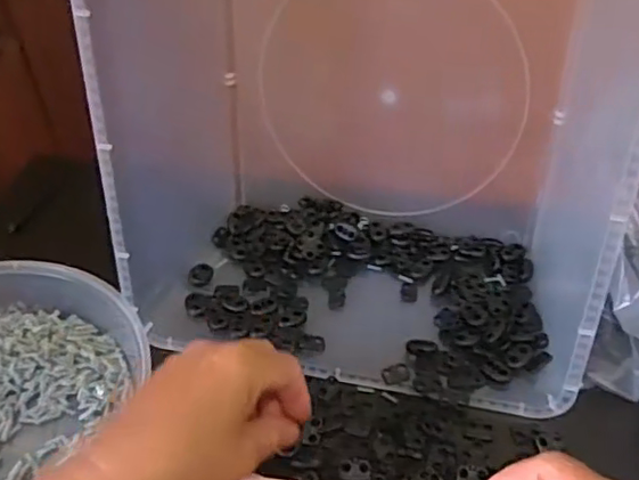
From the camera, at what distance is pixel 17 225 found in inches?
21.87

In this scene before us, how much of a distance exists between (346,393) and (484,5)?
270mm

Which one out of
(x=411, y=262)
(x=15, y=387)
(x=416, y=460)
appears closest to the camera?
(x=416, y=460)

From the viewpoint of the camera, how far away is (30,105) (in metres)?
0.707

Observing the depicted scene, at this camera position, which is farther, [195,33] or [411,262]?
[411,262]

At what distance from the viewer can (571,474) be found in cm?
26.9

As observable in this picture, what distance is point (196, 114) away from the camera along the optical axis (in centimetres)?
46.8

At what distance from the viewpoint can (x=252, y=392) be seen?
0.317m

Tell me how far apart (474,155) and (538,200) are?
0.197 ft

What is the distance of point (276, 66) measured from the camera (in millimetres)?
473

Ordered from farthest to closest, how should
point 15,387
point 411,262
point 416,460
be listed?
point 411,262
point 15,387
point 416,460

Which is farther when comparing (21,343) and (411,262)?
(411,262)

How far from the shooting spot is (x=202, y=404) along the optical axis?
300mm

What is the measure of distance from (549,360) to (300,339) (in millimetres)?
165

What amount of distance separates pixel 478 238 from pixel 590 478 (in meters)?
0.254

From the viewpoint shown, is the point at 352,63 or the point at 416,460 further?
the point at 352,63

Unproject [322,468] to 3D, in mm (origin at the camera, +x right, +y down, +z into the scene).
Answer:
(3, 131, 376)

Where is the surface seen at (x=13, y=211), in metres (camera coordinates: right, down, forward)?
(-0.252, -0.025, 0.551)

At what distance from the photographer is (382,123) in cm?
47.9

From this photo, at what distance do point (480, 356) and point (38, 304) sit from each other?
0.315 m

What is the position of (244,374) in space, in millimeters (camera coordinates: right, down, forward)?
(-36, 65, 317)

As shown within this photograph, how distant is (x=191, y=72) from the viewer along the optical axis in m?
0.448

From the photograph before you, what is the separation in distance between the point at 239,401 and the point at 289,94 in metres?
0.253
